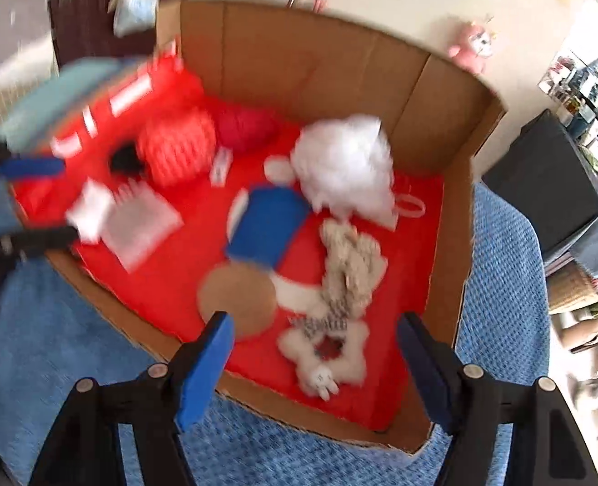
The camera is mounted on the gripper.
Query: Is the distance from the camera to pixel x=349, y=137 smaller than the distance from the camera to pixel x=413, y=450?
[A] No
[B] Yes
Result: A
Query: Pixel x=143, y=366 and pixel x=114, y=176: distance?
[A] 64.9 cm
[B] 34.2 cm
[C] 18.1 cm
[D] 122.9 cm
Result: C
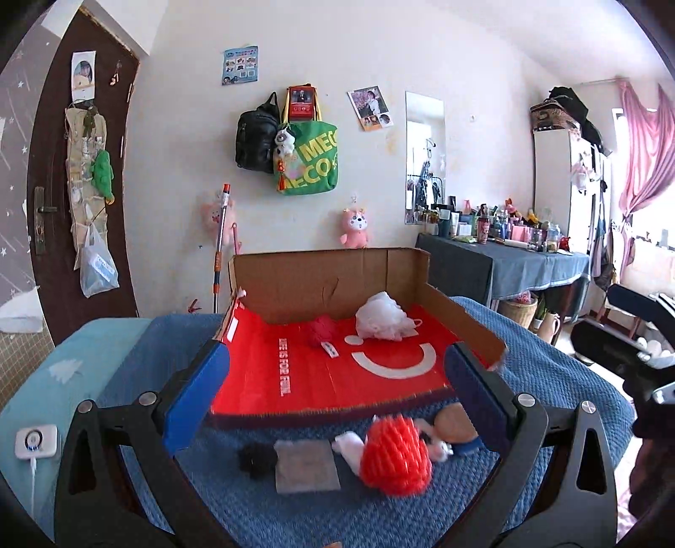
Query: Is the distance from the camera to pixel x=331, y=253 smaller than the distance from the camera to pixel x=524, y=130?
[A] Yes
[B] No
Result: A
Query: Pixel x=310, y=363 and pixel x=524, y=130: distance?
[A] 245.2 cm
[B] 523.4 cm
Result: A
